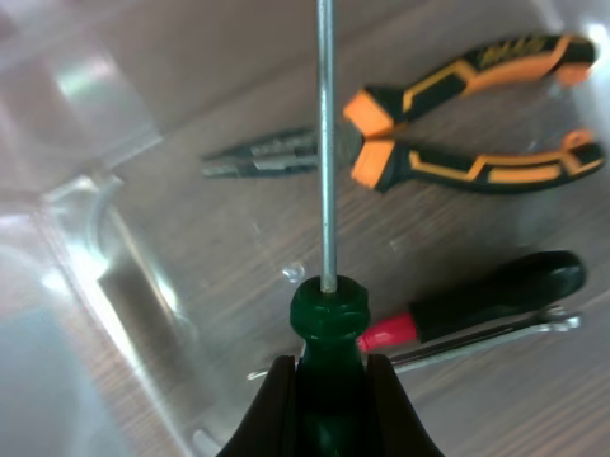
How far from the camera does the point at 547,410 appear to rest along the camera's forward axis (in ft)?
0.620

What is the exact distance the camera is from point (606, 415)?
188 millimetres

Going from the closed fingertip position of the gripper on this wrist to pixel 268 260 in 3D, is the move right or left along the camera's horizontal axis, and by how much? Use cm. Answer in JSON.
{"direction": "left", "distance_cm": 2.2}

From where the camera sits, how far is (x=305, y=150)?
174 mm

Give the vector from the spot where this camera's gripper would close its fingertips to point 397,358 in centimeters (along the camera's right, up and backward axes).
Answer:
(3.6, -2.6, -9.1)

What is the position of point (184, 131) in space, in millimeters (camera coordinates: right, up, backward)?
(-52, 42, -183)

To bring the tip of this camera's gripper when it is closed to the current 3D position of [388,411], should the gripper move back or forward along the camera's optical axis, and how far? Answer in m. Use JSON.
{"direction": "back", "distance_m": 0.030}

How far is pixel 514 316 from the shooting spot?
18.3 centimetres

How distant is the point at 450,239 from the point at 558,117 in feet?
0.242

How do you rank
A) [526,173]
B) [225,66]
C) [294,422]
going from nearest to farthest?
[294,422] → [526,173] → [225,66]

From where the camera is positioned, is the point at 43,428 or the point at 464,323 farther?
the point at 43,428

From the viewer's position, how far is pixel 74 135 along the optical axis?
185 mm

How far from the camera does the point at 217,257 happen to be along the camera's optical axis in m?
0.187

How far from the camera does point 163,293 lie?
0.189 m

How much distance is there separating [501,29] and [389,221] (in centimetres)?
9.8

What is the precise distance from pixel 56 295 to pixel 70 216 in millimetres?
36

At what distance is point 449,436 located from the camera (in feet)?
0.628

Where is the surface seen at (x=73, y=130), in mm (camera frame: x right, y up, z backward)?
(-100, 43, -185)

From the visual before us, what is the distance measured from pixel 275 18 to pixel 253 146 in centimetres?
5.6

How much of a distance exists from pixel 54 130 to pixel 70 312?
0.265 feet

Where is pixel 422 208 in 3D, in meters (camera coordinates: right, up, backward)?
(0.053, 0.009, -0.182)

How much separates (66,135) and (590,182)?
9.24 inches

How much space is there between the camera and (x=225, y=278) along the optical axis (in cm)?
18.8

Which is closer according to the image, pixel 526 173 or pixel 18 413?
pixel 526 173

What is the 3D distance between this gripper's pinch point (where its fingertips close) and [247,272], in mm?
98

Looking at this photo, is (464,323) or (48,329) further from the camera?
(48,329)

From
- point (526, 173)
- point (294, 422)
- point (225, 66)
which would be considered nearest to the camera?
point (294, 422)
